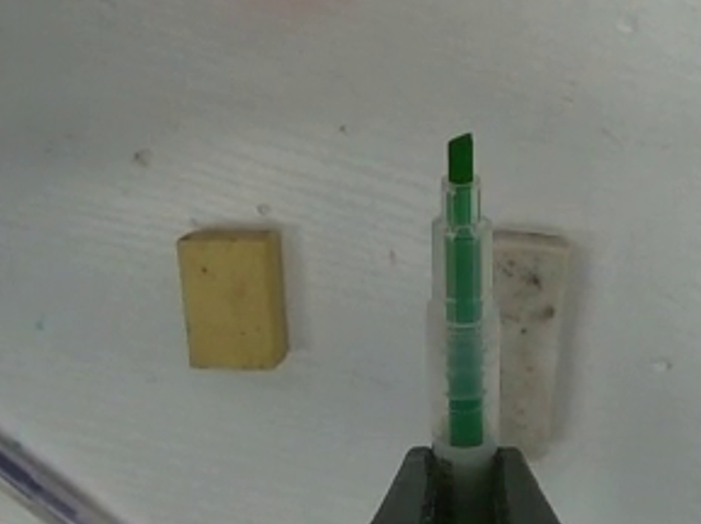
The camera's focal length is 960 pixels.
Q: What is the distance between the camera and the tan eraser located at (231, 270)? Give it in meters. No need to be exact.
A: 0.22 m
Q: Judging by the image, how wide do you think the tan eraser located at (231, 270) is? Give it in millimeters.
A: 24 mm
